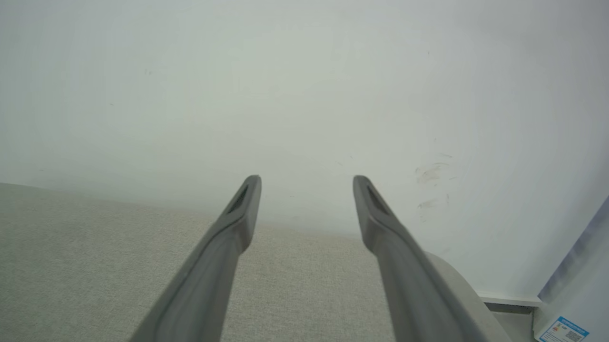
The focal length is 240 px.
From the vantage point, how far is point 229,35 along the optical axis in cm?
50.5

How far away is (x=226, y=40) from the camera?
0.509 meters

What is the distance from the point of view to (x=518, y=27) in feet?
1.535

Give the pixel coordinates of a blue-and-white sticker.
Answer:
[564,330]

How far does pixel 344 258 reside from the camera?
41.2 cm

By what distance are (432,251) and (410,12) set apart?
61.9 centimetres

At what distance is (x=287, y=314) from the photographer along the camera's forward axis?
0.288 meters

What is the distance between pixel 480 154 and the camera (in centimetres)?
57.1

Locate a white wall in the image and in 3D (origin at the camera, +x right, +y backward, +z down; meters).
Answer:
[304,95], at (0.003, -0.543, -0.172)

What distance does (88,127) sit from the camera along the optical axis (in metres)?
0.596

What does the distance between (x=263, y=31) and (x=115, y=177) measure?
1.850 feet

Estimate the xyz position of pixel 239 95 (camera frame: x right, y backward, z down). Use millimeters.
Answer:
(-152, -549, -174)

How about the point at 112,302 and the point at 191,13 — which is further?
the point at 191,13

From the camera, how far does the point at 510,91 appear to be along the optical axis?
515 millimetres

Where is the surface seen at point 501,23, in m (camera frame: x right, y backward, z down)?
(0.414, -0.467, -0.307)

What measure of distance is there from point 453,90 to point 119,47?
77.2cm

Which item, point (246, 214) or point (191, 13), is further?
point (191, 13)

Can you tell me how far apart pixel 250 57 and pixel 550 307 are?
110.2 centimetres

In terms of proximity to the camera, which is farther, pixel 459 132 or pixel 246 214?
pixel 459 132
